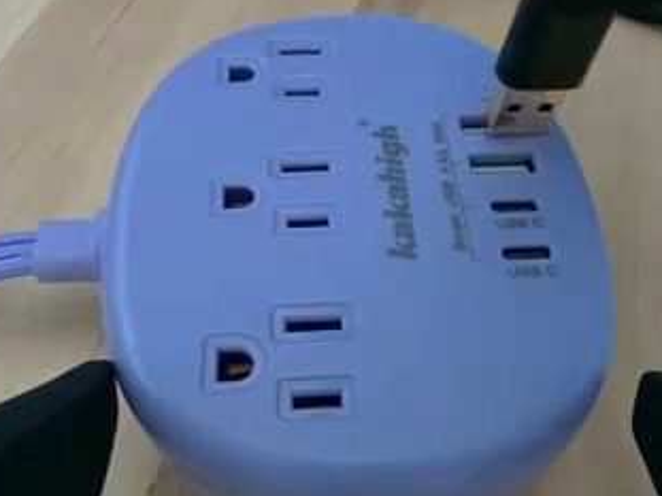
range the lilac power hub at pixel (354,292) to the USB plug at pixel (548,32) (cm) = 5.0
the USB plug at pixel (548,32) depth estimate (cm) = 10.8
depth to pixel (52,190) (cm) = 16.3
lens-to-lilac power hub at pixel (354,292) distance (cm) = 10.6
